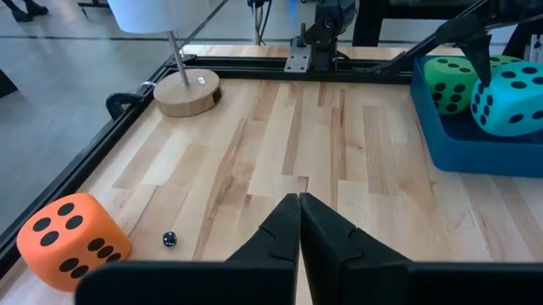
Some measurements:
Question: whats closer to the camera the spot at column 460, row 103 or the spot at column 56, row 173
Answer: Going with the spot at column 460, row 103.

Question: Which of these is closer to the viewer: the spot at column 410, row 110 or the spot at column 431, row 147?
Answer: Looks like the spot at column 431, row 147.

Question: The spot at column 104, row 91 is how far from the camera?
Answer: I'd estimate 247.9 cm.

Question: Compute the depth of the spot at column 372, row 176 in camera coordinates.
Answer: Estimated at 41.5 cm.

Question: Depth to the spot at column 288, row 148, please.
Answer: 46.9 cm.

